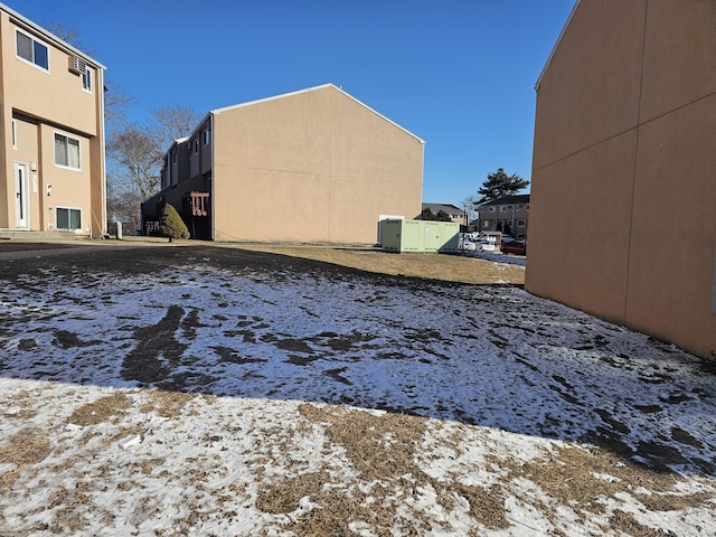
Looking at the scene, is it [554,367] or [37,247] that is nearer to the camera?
[554,367]

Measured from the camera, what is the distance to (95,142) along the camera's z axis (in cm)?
1764

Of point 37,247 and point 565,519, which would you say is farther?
point 37,247

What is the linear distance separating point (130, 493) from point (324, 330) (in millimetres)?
3670

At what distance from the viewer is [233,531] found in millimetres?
1994

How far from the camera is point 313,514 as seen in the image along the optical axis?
213cm

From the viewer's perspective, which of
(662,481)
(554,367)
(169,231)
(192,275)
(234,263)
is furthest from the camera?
(169,231)

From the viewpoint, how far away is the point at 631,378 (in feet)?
15.6

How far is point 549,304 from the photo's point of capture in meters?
9.64

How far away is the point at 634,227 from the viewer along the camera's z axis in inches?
271

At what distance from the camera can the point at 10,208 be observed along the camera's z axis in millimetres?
14188

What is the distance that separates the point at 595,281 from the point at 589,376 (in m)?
4.07

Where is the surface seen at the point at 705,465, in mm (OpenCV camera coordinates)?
(2488, 1414, 2961)

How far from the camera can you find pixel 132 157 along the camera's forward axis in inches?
1649

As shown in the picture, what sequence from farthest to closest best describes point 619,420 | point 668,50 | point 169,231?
point 169,231 → point 668,50 → point 619,420

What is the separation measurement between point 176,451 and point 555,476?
2438mm

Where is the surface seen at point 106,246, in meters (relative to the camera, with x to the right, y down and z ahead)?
(-7.67, -0.67, 12.62)

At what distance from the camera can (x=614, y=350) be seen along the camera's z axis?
581 centimetres

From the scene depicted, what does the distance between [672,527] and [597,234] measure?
6.86 meters

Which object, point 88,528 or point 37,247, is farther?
point 37,247

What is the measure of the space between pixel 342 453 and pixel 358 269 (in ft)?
34.8

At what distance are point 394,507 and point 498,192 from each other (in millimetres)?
76202

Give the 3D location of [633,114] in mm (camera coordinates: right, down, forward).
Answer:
(4678, -2609, 7012)
